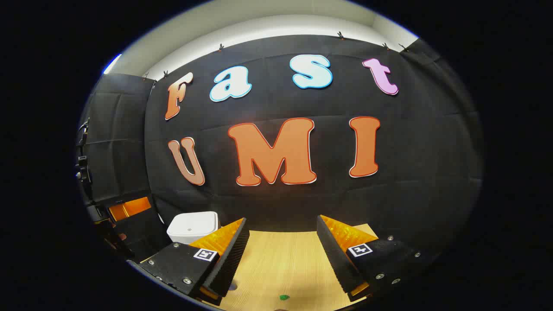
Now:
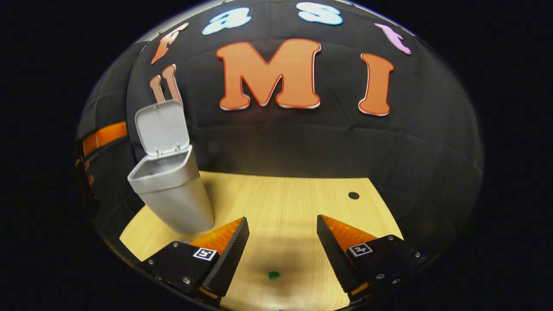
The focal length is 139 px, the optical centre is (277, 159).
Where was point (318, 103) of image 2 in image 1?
[315, 179]
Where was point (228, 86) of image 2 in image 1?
[242, 166]
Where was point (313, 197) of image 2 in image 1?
[317, 245]
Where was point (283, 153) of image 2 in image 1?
[290, 216]
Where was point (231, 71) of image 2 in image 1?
[243, 154]
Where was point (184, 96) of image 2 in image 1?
[205, 171]
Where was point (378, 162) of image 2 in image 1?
[374, 211]
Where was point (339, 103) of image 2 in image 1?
[333, 174]
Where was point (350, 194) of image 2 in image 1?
hidden
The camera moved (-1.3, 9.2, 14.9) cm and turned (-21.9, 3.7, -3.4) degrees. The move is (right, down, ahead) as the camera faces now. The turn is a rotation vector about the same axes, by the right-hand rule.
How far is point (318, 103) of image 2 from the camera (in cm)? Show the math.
Same point in image 1: (315, 179)
Lens distortion: too large to triangulate
Depth by eye ≈ 42.4 cm
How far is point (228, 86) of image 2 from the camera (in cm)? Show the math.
Same point in image 1: (242, 166)
Lens distortion: too large to triangulate
Depth by eye ≈ 40.3 cm
